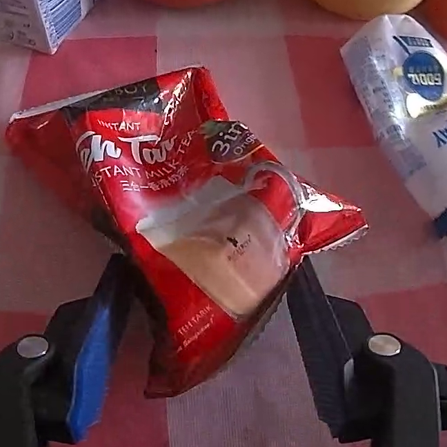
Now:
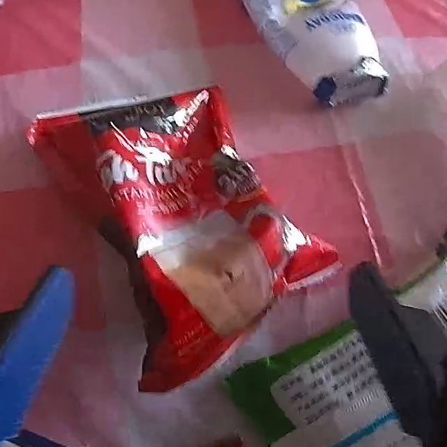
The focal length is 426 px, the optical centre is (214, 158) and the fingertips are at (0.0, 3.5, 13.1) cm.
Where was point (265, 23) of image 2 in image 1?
[387, 128]
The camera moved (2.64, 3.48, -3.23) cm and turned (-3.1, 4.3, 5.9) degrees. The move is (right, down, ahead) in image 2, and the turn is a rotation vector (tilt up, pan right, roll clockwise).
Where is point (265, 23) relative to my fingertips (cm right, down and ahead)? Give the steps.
Same point in image 1: (387, 128)
Lens distortion: large, but it has little effect on this depth
Without the rotation = (387, 128) rotated by (3.1, -4.3, -5.9) degrees = (347, 90)
Disparity in x = 347 - 265 = 82 px
Pixels from centre = 347 - 214 = 133 px
Depth = (focal length * move right - pixels from centre * move ahead) / disparity = (426 * 2.64 - 133 * (-3.23)) / 82 = (1124.64 - (-429.59)) / 82 = 1554.23 / 82 = 19.0 cm
Right of the camera: about 2.4 cm
Down from the camera: about -6.2 cm
Offset = (right, down, depth) - fingertips = (2.4, -6.2, 19.0) - (0.0, 3.5, 13.1) = (2.4, -9.7, 5.9) cm
Would closing now pinch that exact spot? no
